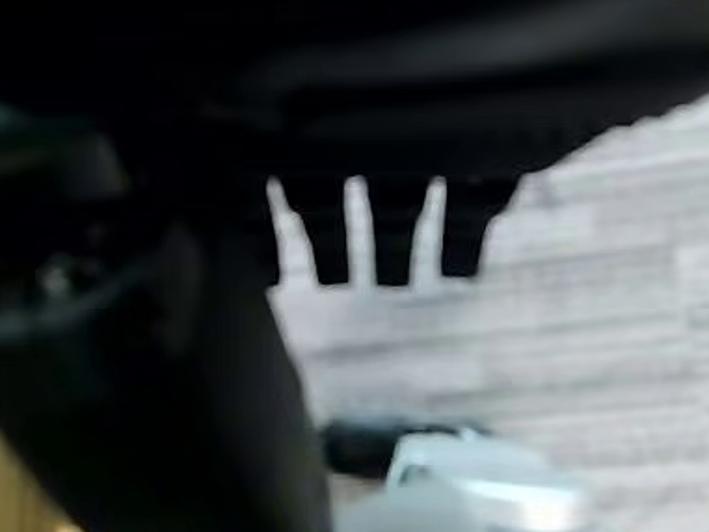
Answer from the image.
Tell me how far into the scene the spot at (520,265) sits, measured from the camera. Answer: That's 570 millimetres.
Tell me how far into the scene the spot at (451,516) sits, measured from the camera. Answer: That's 178 millimetres.
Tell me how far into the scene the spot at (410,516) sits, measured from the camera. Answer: That's 172 millimetres.
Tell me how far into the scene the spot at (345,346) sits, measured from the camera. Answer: That's 599 millimetres.
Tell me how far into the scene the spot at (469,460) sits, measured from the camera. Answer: That's 366 millimetres.
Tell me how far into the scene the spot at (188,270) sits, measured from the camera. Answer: That's 65 millimetres.
